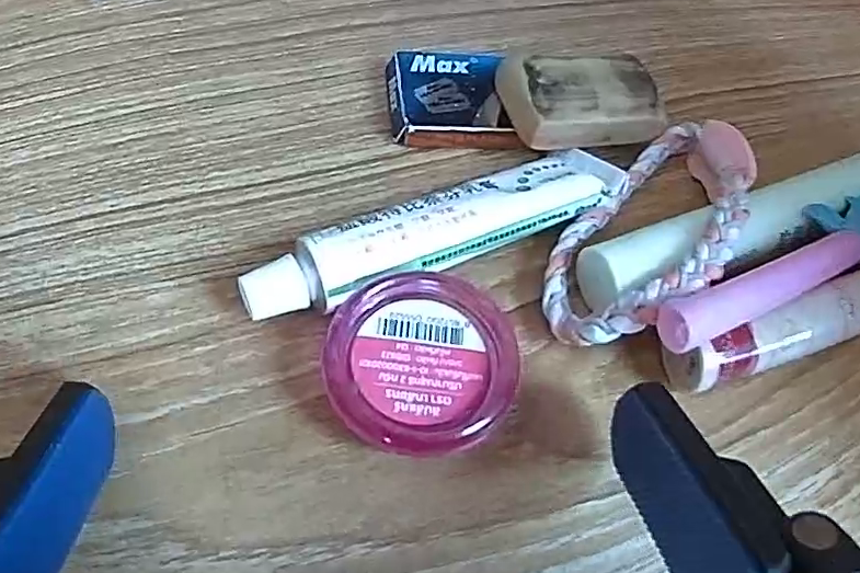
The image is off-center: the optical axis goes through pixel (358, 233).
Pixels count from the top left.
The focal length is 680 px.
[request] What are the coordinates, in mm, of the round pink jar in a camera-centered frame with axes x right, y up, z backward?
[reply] (10, -28, -117)
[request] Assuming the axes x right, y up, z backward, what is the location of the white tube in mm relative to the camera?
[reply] (17, -5, -132)
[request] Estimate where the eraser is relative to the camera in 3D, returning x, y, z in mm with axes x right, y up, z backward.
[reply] (51, 26, -151)
